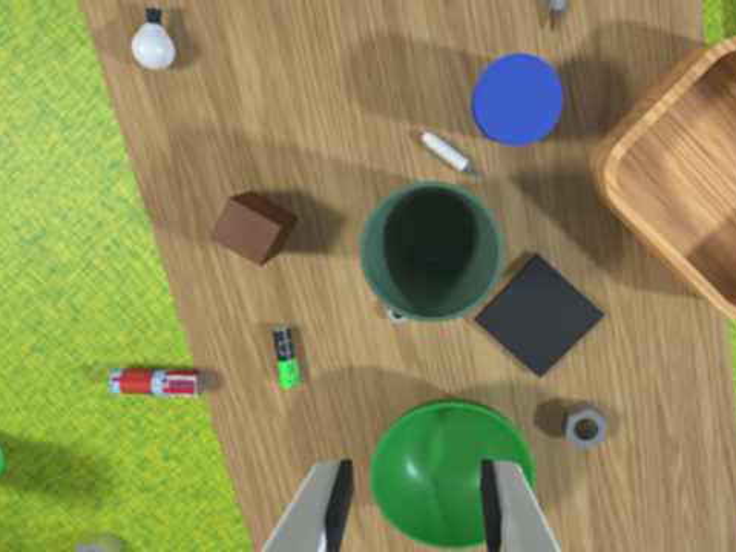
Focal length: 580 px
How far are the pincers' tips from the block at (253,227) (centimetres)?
Something like 32.5 centimetres.
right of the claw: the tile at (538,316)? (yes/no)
Yes
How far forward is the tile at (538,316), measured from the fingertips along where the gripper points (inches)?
13.2 inches forward.
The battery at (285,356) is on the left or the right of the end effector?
It's left for the battery at (285,356).
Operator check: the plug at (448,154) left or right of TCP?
Right, as far as I can tell.
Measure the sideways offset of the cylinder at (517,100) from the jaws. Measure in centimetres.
About 5.5 centimetres to the right, I think.
